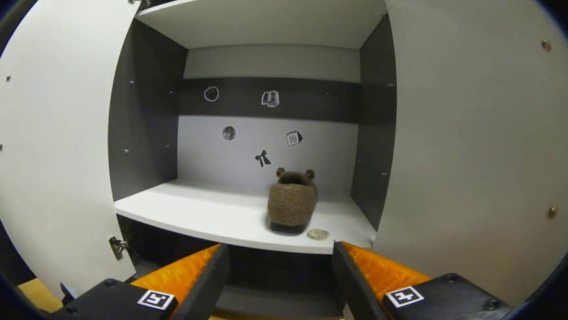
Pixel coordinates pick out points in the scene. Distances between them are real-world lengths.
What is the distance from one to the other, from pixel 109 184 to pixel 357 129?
571 millimetres

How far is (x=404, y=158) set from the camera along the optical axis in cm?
23.1

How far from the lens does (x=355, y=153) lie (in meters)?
0.524

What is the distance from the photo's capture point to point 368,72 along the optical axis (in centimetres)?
42.1

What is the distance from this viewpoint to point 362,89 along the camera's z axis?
47.4 centimetres

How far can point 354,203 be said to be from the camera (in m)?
0.466

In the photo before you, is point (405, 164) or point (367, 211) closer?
point (405, 164)

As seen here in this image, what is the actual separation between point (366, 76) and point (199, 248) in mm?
659

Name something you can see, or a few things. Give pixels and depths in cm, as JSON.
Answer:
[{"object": "shelved shoe", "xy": [292, 204], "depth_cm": 31.6}]

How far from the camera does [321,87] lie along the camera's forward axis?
0.507m

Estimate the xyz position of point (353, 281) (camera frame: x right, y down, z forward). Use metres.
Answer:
(0.038, 0.076, 0.096)

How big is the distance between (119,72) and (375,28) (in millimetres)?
532

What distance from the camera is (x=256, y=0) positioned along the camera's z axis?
284 mm

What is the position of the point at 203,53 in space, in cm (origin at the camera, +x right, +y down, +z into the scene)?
(-23.3, -34.9, 52.0)

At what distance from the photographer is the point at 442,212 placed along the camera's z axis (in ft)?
0.487

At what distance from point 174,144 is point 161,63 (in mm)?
259

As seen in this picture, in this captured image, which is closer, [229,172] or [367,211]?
[367,211]

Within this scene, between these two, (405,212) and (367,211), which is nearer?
(405,212)
